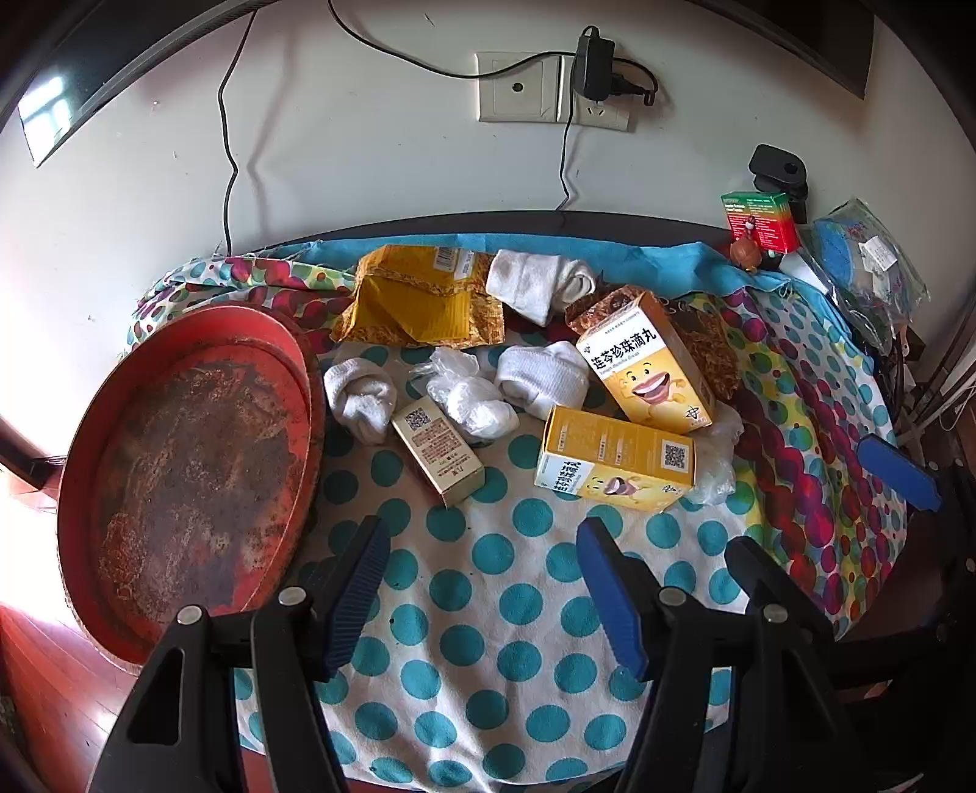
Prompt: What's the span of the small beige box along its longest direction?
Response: I'd put the small beige box at 2.6 inches.

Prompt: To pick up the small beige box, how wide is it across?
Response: It's about 1.1 inches across.

